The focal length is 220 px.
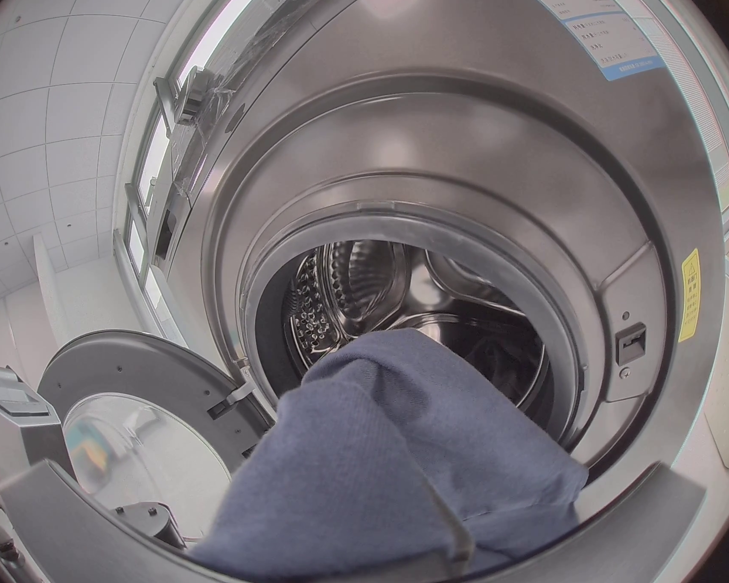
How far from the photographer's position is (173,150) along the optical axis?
18.5 centimetres

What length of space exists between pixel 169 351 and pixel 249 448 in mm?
173

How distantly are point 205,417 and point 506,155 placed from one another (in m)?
0.386

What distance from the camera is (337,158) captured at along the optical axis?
0.409ft

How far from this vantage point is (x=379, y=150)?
11.3cm

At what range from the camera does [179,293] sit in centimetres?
29.4

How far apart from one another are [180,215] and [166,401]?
0.789ft

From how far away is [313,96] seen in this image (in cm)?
10.8

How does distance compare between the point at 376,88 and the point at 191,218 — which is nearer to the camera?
the point at 376,88

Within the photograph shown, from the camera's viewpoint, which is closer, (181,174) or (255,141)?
(255,141)

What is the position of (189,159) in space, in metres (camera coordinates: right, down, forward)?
(-0.179, -0.137, 0.167)

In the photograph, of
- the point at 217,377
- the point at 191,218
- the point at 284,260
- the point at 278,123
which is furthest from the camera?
the point at 217,377

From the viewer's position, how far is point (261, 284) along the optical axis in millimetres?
193

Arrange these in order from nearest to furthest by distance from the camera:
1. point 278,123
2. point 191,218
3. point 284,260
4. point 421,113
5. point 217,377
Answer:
1. point 421,113
2. point 278,123
3. point 284,260
4. point 191,218
5. point 217,377

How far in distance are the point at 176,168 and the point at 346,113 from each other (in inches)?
9.05

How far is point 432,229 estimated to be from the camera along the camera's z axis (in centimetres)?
11.6

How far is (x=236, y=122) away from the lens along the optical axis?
0.132 metres

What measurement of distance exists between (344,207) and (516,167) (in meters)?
0.100

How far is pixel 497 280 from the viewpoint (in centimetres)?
11.1

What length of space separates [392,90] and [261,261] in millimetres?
164

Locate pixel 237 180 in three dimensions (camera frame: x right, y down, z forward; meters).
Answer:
(-0.107, -0.095, 0.158)

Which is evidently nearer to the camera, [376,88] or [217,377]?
[376,88]

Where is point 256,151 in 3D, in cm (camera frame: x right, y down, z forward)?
(-8.1, -10.7, 14.0)
